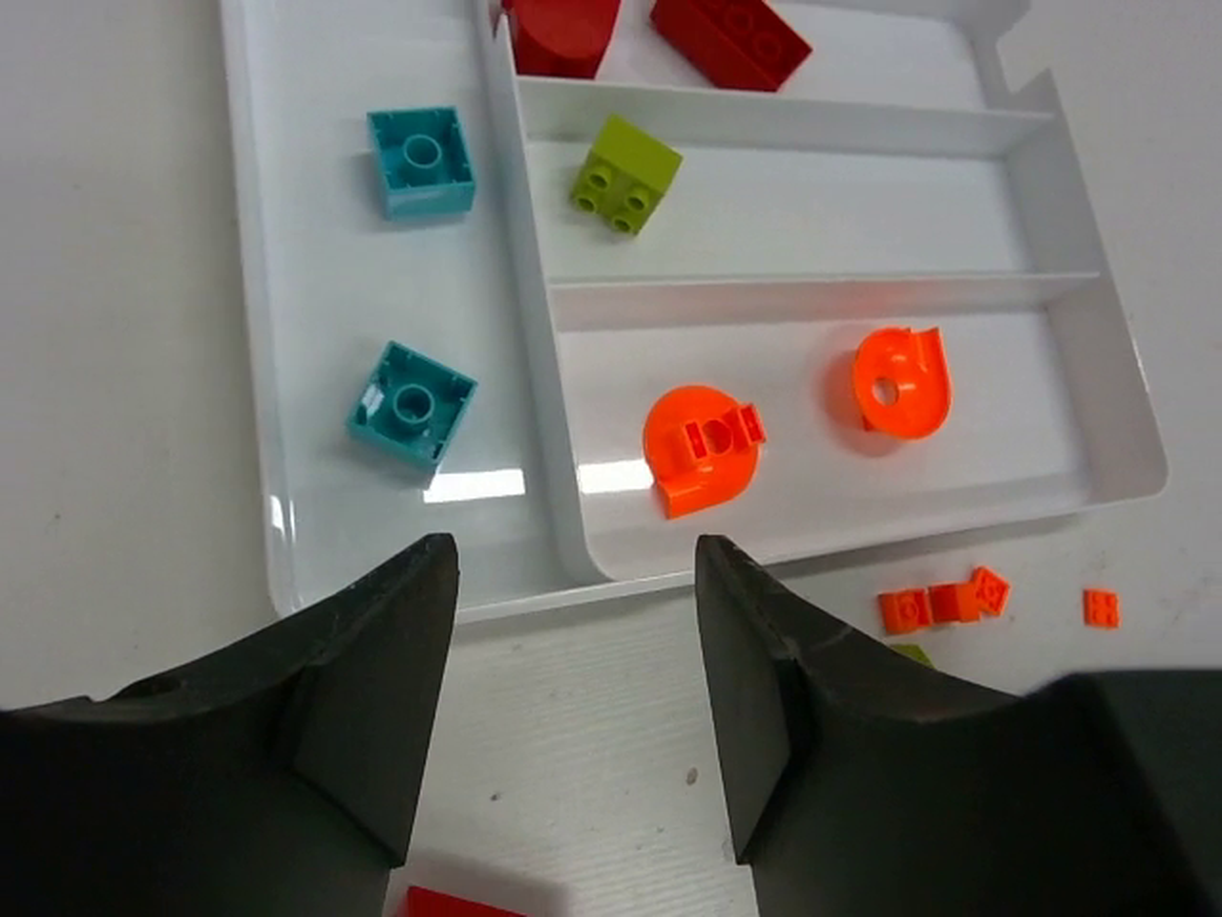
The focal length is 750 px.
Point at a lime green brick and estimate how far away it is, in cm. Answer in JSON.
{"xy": [631, 167], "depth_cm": 26.8}
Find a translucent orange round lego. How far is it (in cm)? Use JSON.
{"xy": [902, 377], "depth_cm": 30.8}
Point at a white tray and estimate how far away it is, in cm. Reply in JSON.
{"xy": [888, 191], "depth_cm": 34.6}
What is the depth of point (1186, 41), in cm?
44.4
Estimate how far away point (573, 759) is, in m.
0.256
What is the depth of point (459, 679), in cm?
25.0
